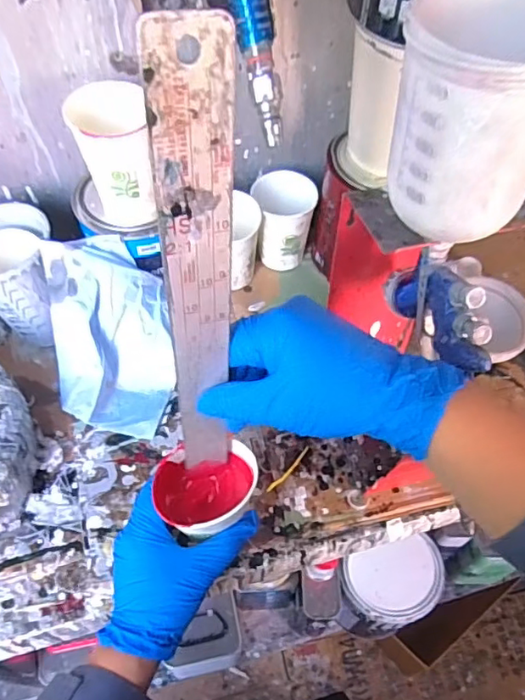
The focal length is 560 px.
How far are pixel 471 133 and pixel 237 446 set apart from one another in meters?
0.24

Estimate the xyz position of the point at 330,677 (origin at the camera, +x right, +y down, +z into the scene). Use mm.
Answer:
(160, 767, 1171)

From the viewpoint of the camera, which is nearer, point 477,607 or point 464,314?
point 464,314

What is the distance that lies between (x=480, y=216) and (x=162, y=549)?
30.4 cm

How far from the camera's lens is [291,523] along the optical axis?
504 millimetres

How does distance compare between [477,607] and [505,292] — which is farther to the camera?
[477,607]

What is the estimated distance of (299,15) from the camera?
574mm

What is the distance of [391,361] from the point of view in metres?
0.31

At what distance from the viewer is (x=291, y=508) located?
0.51 m

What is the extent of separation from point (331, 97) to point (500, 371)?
342 mm

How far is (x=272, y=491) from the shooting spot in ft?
1.72

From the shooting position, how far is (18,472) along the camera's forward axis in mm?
491

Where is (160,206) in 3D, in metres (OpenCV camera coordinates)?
(-0.040, -0.054, 0.244)

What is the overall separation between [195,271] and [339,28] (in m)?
0.43

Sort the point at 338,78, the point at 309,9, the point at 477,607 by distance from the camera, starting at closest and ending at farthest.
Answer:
the point at 309,9
the point at 338,78
the point at 477,607

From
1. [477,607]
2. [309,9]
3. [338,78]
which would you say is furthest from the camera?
[477,607]

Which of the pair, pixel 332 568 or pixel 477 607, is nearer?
pixel 332 568

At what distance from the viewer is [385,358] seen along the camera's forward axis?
0.31 meters

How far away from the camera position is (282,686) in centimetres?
115.1

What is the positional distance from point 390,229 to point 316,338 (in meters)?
0.15

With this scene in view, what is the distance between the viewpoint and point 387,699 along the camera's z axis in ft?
3.78

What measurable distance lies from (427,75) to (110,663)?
0.40 metres

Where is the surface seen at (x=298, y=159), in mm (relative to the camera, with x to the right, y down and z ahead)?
(43, -202, 680)
